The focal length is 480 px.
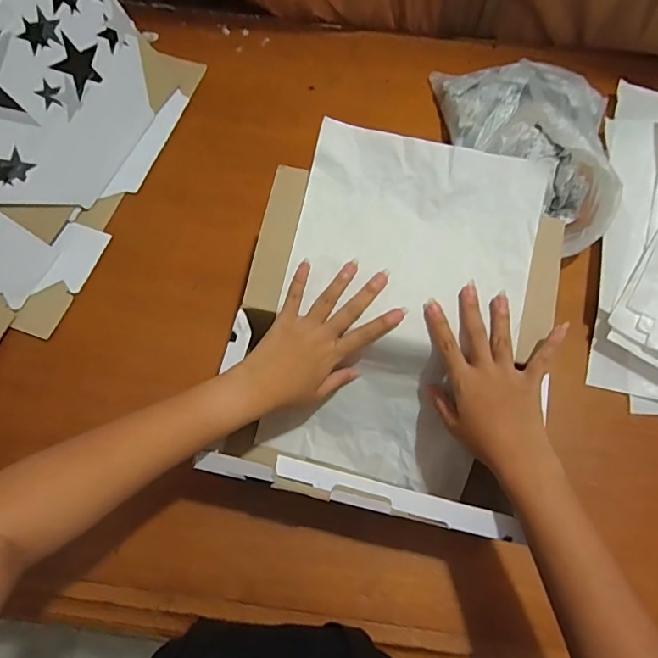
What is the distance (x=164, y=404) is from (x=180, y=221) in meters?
0.299

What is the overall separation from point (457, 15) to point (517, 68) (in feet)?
0.476

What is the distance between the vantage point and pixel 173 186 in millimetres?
588

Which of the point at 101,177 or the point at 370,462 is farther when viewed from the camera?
the point at 101,177

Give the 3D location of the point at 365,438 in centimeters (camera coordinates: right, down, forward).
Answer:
(3.6, 11.1, 48.2)

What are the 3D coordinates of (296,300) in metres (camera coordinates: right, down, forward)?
(-0.029, -0.025, 0.422)

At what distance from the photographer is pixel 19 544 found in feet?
0.901

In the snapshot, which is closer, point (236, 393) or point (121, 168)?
point (236, 393)

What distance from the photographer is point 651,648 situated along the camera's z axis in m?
0.283

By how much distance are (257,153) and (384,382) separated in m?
0.339

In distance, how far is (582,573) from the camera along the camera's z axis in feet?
1.019

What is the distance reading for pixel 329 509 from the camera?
46.6cm

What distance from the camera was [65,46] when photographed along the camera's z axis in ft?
1.675

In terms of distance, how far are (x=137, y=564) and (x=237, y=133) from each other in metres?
0.501

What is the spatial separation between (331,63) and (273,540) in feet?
1.966

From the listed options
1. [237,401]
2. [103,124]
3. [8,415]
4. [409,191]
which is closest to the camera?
[237,401]

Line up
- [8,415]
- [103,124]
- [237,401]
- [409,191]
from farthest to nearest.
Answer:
[103,124]
[8,415]
[409,191]
[237,401]

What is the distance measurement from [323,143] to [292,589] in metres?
0.417

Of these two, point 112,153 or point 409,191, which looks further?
point 112,153

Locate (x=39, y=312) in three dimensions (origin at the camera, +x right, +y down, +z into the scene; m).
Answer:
(-0.319, -0.018, 0.527)

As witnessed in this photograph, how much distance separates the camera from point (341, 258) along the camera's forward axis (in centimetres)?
44.0

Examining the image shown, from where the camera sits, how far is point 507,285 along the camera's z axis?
425mm

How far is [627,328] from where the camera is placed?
494 mm
